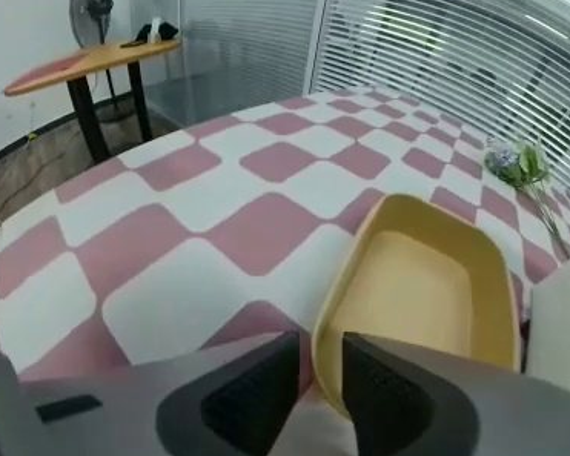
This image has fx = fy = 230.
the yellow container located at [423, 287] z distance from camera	152 mm
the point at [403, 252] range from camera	174 mm
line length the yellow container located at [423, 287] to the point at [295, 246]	104 mm
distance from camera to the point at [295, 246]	184 mm
